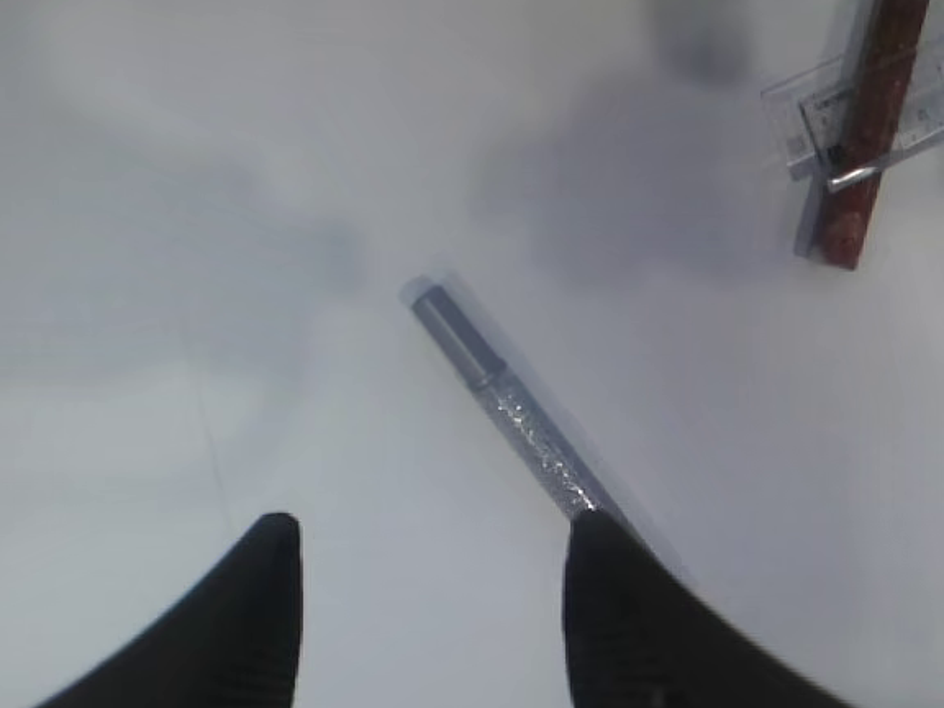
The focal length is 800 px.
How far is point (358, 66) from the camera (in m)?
0.240
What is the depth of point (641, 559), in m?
0.101
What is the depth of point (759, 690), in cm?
7.4
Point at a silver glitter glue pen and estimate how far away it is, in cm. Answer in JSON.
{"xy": [502, 394], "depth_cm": 24.3}
